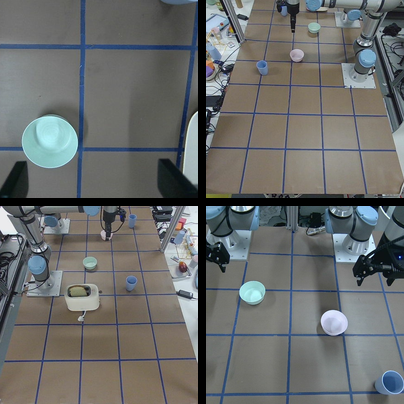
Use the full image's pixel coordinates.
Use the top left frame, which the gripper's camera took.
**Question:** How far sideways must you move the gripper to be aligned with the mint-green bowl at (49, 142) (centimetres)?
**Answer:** 7.4cm left

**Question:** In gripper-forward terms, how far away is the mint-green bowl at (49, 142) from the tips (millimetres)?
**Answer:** Roughly 331mm

